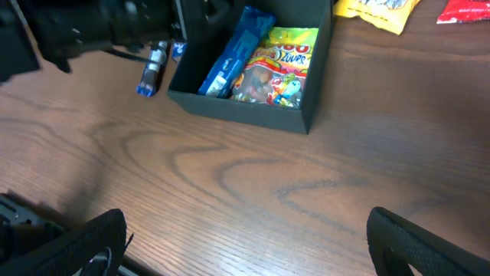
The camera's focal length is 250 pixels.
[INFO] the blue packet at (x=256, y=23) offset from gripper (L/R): 0.018 meters to the right
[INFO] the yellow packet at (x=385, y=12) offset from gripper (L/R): 0.202 meters to the right
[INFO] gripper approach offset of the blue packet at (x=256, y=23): 0.350 meters
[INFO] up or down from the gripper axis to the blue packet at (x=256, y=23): up
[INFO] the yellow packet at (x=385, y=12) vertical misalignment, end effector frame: 0.086 meters up
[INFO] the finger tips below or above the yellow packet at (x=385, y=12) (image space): below
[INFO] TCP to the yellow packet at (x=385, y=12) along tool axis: 0.323 meters
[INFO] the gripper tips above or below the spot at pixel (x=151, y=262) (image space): above
